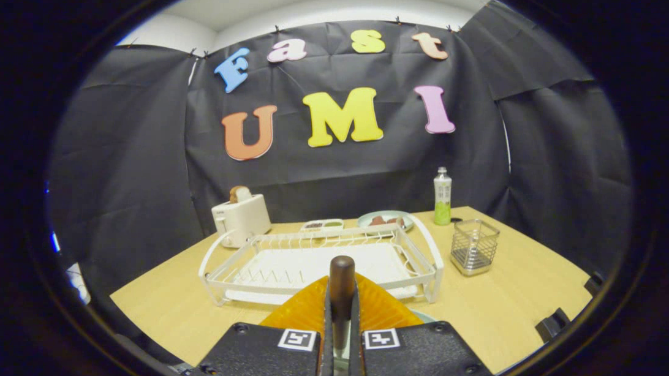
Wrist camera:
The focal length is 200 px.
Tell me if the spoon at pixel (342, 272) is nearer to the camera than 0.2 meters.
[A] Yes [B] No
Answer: A
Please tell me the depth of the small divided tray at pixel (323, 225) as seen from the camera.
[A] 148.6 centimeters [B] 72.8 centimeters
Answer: B
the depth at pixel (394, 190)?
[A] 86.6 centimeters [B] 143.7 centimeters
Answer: A
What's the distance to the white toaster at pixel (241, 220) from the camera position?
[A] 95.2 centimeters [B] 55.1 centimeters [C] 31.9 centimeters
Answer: B
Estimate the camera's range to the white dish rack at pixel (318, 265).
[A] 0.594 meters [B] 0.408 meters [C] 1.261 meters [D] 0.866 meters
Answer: B
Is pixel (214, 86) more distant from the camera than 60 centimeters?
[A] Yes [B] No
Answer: A
